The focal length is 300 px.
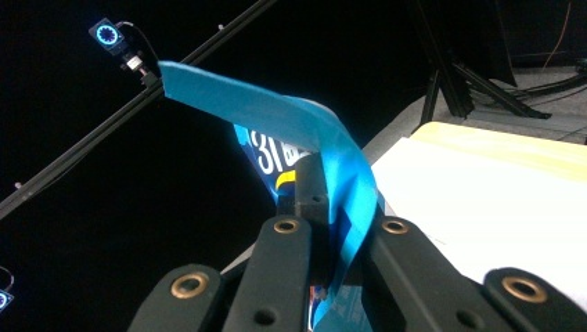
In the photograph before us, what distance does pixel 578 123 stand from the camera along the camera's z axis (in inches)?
44.76

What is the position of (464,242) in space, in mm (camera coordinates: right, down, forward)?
(223, 101, 390)

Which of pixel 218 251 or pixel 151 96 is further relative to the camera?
pixel 218 251

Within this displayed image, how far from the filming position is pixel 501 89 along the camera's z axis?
4.323 feet

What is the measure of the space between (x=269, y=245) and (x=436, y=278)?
3.3 cm

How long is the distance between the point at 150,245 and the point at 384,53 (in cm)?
130.6

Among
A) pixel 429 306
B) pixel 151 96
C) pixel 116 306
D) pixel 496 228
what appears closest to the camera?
pixel 429 306

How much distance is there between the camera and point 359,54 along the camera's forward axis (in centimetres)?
132.4

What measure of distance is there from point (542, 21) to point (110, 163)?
5.752 ft

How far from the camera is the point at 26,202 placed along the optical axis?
0.992 m

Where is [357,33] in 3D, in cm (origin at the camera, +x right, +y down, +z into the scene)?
(27.9, -56.7, 128.9)

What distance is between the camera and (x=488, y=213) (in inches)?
15.72

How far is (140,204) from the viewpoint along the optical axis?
1137mm

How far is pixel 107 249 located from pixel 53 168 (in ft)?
1.208

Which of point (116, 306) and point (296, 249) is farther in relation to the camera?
point (116, 306)

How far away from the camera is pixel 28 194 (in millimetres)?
958

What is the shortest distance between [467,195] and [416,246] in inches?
17.29

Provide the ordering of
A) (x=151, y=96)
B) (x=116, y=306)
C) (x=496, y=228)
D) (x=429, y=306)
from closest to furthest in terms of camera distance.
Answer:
(x=429, y=306) → (x=496, y=228) → (x=151, y=96) → (x=116, y=306)

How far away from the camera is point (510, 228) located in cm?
36.9

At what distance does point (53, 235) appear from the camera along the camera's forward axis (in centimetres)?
105.8

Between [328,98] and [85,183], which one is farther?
[328,98]

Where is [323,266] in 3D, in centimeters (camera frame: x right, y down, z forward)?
(0.8, 2.7, 8.1)

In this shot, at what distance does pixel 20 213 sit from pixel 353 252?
51.79 inches
